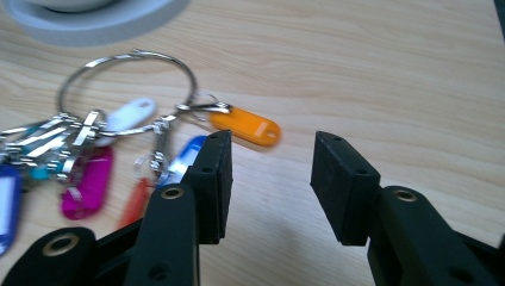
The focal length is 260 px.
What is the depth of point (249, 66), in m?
0.20
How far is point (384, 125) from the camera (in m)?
0.17
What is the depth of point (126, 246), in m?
0.07
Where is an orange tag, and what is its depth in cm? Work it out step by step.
Position in the image: (247, 125)
Edges: (213, 113), (280, 138)
Size in pixels = √((280 − 213)² + (138 − 113)²) = 72 px
Physical size ≈ 4.5 cm
Distance = focal length × physical size ÷ size in pixels = 260 × 4.5 ÷ 72 = 16.2 cm
